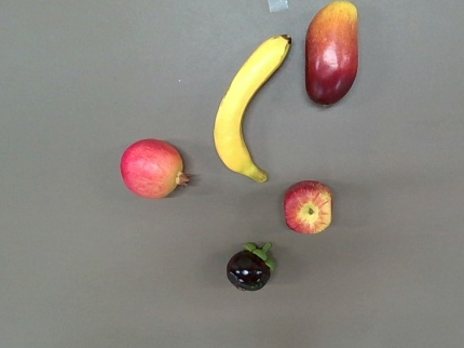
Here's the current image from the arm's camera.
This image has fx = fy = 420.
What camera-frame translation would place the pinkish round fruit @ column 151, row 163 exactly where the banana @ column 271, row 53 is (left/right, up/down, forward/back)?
14.8 centimeters to the right, 13.2 centimeters up and 1.0 centimeters back
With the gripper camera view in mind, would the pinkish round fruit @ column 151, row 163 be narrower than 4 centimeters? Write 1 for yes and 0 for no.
0
